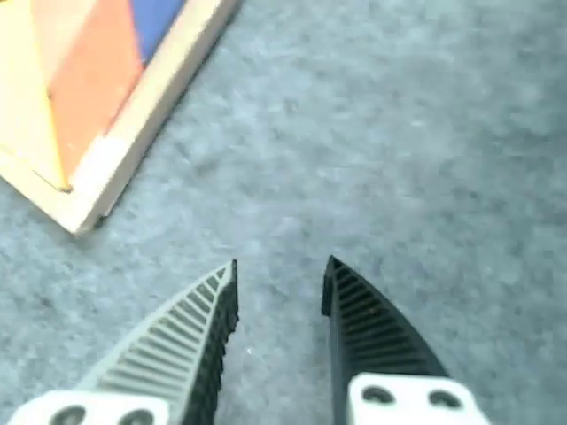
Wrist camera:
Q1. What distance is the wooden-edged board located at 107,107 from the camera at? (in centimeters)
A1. 13.3 centimeters

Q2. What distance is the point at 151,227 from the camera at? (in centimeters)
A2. 14.4 centimeters

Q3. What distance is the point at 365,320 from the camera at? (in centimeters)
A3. 9.8 centimeters

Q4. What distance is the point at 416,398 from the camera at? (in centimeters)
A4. 7.2 centimeters

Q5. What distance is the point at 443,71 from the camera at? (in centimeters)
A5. 12.5 centimeters

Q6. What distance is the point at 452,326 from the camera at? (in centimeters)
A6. 13.1 centimeters

